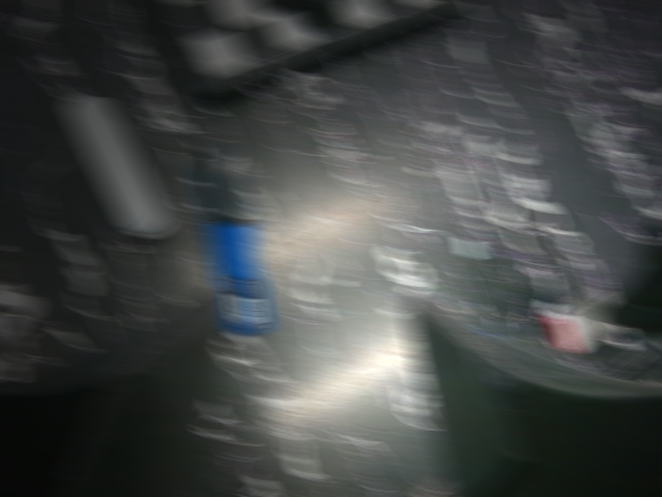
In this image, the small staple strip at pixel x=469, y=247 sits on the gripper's right.
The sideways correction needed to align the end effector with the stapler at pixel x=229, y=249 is 6.7 cm left.
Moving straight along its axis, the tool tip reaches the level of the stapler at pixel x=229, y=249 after 11.1 cm.
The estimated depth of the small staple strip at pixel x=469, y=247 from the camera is 39.5 cm.
